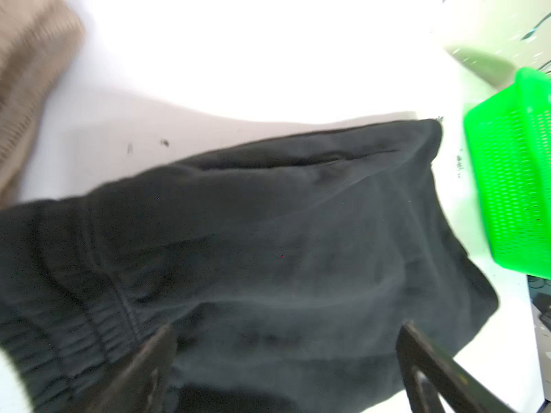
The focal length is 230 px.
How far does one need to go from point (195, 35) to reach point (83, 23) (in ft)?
0.252

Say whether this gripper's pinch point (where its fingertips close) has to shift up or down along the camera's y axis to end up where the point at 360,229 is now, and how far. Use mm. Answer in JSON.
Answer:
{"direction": "up", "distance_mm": 27}

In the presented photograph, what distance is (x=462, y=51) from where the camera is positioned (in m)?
0.467

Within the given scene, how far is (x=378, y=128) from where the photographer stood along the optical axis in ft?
0.918

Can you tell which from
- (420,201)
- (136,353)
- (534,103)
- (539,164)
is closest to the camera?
(136,353)

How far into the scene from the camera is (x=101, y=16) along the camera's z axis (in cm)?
17.0

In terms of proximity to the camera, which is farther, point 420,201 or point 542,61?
point 542,61

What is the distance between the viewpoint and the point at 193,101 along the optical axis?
0.196 metres

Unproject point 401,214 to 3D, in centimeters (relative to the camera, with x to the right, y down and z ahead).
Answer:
(15.5, 0.9, 27.9)

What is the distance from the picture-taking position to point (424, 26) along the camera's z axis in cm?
40.6

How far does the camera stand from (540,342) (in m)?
0.547

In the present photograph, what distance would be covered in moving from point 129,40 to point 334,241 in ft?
0.734

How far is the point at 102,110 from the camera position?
0.165 m

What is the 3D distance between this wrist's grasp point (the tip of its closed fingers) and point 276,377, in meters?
0.110

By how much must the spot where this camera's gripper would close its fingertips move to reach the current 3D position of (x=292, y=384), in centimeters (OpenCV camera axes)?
(1.0, 8.0, 8.7)

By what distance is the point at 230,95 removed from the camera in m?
0.213

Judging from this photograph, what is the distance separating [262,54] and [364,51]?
0.567ft

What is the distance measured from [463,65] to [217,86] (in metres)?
0.587

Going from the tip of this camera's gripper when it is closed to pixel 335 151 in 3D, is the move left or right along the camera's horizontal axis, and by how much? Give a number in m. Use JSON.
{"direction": "right", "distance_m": 0.061}

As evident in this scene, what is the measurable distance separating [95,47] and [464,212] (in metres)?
0.551

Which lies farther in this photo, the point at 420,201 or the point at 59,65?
the point at 420,201

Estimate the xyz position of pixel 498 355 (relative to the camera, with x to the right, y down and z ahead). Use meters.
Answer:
(0.416, 0.259, 0.420)

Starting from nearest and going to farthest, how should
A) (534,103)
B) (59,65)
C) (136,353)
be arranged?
(136,353) → (59,65) → (534,103)

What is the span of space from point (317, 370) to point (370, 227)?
13.5cm

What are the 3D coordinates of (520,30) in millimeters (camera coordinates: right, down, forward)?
(478, -321, 424)

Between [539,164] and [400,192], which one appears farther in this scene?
[539,164]

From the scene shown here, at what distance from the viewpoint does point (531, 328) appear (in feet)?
1.691
